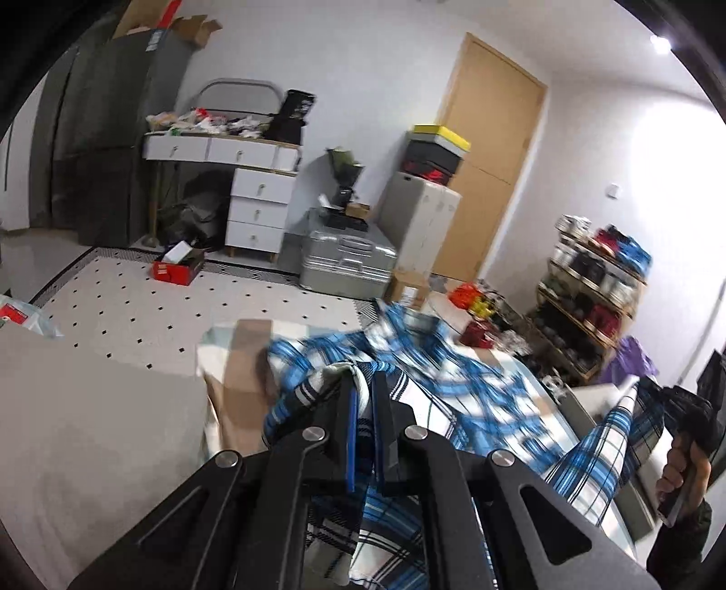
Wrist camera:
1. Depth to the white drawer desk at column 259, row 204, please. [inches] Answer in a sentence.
Relative to the camera, the white drawer desk at column 259, row 204 sits at a depth of 43.1 inches.
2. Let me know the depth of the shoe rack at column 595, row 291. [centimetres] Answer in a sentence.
Relative to the camera, the shoe rack at column 595, row 291 sits at a depth of 86.4 centimetres.
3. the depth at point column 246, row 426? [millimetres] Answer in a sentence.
The z-distance from the camera to point column 246, row 426 is 225 millimetres.
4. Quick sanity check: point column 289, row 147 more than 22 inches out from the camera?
yes
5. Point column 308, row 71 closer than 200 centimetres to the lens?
yes
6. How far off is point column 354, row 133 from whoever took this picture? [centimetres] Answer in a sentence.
The z-distance from the camera to point column 354, row 133 is 136.4 centimetres.
